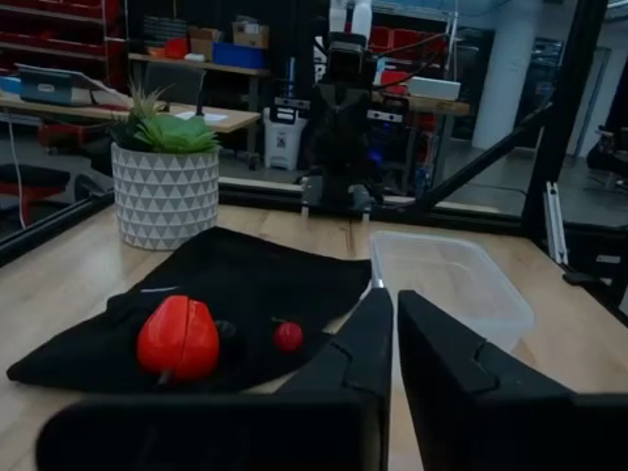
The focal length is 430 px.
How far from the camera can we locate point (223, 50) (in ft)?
14.322

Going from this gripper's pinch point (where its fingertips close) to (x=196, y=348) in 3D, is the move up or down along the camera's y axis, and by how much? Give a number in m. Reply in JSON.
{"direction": "down", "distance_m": 0.063}

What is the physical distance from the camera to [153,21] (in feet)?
14.906

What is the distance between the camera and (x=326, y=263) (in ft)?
1.802

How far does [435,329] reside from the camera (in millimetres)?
79

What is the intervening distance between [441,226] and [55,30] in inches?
196.12

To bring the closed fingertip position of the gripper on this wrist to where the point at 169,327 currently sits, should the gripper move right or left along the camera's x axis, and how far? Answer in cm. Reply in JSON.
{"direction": "left", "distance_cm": 12.5}

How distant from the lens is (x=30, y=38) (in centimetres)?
436.7

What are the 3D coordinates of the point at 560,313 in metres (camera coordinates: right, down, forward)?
(0.308, 0.097, 0.498)

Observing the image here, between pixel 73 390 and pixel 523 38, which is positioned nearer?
pixel 73 390

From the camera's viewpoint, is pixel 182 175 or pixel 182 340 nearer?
pixel 182 340

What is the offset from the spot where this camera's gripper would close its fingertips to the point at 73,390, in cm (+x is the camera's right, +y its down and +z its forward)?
(-18.9, 8.9, 20.5)

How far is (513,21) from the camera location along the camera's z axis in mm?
4736

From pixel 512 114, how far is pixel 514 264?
503.7cm

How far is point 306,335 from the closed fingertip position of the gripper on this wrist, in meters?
0.288

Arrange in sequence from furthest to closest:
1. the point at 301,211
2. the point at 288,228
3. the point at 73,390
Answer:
the point at 301,211 > the point at 288,228 > the point at 73,390

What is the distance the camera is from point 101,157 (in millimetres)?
2919

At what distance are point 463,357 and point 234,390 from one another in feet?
0.935

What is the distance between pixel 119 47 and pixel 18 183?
8.179ft

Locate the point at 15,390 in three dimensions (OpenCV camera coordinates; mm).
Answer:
(-204, 106, 308)

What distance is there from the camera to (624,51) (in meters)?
4.545

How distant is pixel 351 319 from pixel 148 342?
0.265 metres

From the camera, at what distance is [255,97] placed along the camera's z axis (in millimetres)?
4548

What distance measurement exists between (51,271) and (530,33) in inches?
222.07

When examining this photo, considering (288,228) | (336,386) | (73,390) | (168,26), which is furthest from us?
(168,26)

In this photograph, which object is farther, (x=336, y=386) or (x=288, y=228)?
(x=288, y=228)

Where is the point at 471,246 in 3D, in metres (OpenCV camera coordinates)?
(0.168, 0.012, 0.437)
